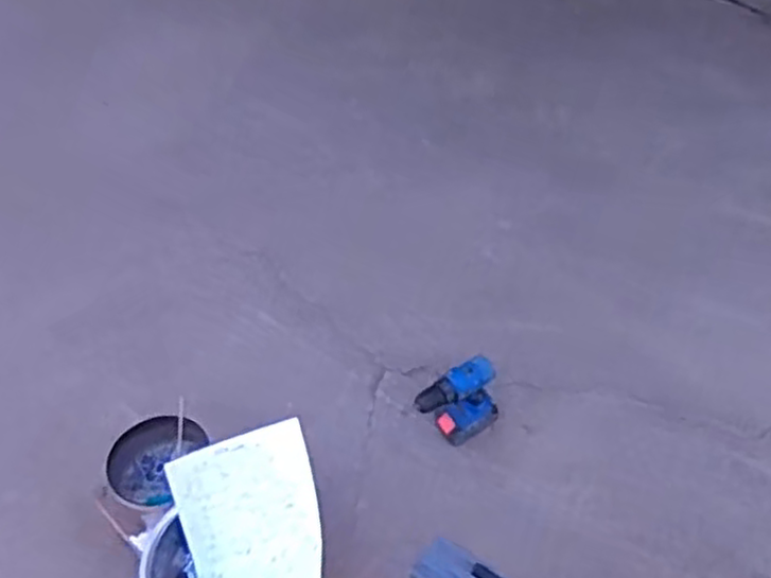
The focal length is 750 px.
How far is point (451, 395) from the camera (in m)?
1.391
